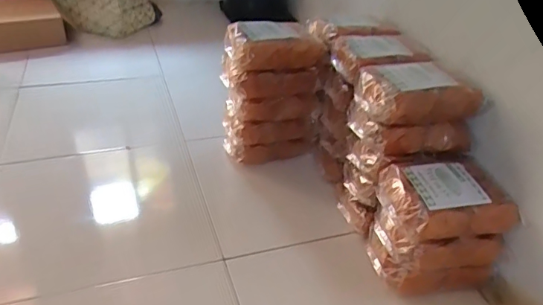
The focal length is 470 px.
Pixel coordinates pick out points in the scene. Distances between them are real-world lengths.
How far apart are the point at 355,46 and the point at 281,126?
228mm

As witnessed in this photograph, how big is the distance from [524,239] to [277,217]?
0.571 meters

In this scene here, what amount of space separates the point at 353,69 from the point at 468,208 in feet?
1.020

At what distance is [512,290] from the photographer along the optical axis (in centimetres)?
71.6

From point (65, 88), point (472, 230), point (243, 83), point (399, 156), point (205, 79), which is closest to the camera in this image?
point (472, 230)

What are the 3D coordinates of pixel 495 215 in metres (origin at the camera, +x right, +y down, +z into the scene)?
(0.325, 0.091, 0.677)

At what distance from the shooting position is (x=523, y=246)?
2.304ft

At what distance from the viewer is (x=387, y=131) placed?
73.7 centimetres

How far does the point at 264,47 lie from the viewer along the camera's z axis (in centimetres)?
88.2

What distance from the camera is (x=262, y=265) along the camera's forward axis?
0.785 meters

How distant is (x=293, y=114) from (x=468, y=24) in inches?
23.39

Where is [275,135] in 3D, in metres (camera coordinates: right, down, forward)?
(0.009, -0.036, 1.008)

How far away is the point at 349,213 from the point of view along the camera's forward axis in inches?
34.74

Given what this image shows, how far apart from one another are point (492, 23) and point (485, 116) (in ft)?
1.942

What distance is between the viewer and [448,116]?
28.79 inches

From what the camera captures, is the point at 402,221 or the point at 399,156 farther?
the point at 399,156

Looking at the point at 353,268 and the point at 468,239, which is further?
the point at 353,268

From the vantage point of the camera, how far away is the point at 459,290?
744 mm

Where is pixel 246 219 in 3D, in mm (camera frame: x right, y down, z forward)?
(-65, 174, 1214)

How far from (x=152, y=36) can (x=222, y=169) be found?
3.162ft

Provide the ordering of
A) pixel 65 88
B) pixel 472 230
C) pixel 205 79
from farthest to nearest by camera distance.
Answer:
pixel 205 79
pixel 65 88
pixel 472 230

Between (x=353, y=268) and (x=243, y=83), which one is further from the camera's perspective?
(x=243, y=83)

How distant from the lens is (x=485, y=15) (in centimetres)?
122.1
